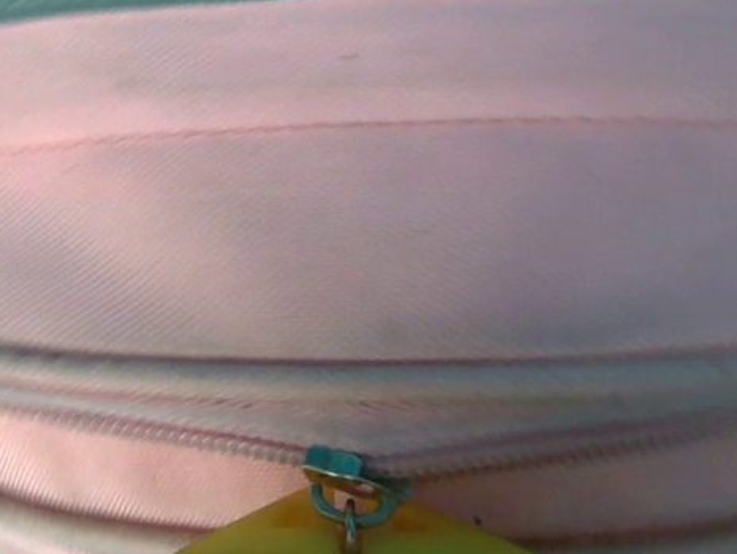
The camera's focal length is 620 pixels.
I'd like the distance from the camera to the surface at <312, 43>.
[A] 7.4 cm
[B] 4.8 cm
[C] 11.5 cm
[C] 11.5 cm
What is the true 3D distance from the surface at <451, 385> to the surface at <312, 43>?
[A] 12.3 cm
[B] 7.4 cm
[B] 7.4 cm
the depth at the surface at <434, 78>?
[A] 17.5 cm
[B] 11.6 cm
[C] 7.7 cm
[D] 26.2 cm
[B] 11.6 cm
Quick one: depth of the surface at <427, 372>?
[A] 27.7 cm
[B] 13.3 cm
[B] 13.3 cm
Estimate the camera's range to the surface at <468, 298>.
[A] 8.5 cm
[B] 13.0 cm
[B] 13.0 cm
How far off is the surface at <434, 78> from the surface at <427, 372>?
[A] 12.8 cm
[B] 27.3 cm
[C] 6.0 cm
[C] 6.0 cm
